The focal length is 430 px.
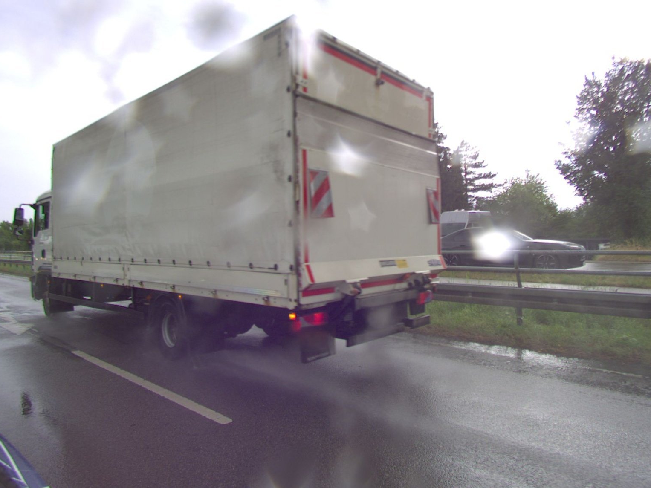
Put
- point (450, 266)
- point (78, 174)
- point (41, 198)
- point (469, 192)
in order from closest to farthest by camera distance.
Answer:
1. point (450, 266)
2. point (469, 192)
3. point (78, 174)
4. point (41, 198)

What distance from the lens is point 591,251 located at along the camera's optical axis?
232 inches

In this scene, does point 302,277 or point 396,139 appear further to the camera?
point 302,277

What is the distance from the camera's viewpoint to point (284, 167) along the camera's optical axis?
380cm

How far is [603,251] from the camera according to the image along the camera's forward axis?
586 cm

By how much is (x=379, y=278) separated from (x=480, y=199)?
0.89 m

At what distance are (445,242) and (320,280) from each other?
1.15 meters

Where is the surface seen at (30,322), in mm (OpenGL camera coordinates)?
(-5845, -1517, -8734)

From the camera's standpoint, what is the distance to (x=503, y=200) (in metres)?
2.59

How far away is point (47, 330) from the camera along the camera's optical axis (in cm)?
769

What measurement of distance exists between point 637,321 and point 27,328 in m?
10.4

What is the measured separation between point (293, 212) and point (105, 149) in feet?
14.1

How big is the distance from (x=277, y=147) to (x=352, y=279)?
143cm

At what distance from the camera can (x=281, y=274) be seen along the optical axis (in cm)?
385

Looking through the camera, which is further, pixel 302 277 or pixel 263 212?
pixel 263 212

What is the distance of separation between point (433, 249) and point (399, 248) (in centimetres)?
27

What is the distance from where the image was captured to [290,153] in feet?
12.3

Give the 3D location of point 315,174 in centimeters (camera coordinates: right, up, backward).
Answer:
(-8, 57, -355)

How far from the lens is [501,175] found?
298cm

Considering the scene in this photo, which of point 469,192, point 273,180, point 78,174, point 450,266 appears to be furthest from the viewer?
point 78,174

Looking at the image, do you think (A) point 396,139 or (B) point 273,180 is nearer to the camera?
(A) point 396,139

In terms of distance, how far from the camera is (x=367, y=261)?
10.4ft

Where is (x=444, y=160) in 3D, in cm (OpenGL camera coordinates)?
(78, 53, -275)
